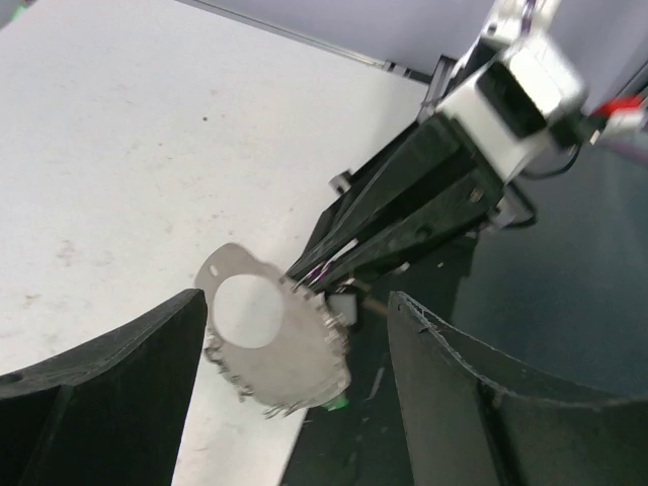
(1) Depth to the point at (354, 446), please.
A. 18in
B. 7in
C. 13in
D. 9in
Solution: A.
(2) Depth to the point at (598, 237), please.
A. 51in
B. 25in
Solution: B.
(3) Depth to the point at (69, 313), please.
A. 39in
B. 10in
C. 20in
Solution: C.
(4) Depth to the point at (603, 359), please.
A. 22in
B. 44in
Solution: A.
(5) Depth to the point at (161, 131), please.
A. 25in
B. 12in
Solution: A.
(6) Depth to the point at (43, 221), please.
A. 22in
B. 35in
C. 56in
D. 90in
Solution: A.
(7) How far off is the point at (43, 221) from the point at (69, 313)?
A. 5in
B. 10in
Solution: A.
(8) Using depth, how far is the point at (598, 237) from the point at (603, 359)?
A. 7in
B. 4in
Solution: A.
